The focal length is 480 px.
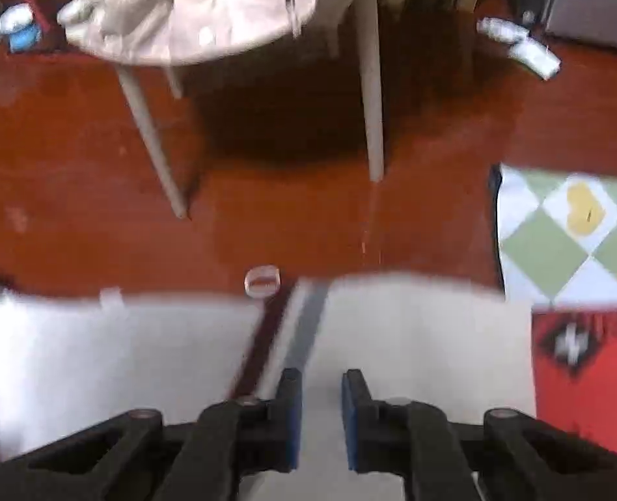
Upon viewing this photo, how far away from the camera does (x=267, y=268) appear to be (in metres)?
0.778

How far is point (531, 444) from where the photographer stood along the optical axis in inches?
2.93

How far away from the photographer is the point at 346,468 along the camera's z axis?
0.536 feet

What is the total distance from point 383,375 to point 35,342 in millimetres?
157

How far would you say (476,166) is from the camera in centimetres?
83.9

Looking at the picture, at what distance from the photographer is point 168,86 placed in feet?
3.334

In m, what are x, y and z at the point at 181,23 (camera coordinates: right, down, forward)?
(-0.138, -0.246, 0.470)

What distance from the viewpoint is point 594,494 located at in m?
0.053

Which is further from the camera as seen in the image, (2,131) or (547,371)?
(2,131)

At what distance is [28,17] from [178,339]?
57.51 inches

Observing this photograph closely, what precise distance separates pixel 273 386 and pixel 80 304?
3.91 inches

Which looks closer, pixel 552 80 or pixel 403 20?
pixel 552 80

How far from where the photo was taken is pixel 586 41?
1.009 m

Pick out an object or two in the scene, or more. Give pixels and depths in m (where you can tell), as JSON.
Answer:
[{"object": "green checkered mat", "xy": [599, 220], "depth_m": 0.750}, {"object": "small white ring", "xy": [263, 281]}]

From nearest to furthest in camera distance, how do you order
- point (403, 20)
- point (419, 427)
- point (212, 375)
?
point (419, 427) → point (212, 375) → point (403, 20)

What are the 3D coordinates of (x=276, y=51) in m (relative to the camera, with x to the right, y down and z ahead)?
(-0.074, -0.458, 1.044)

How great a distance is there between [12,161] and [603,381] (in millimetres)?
1182

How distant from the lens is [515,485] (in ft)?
0.208
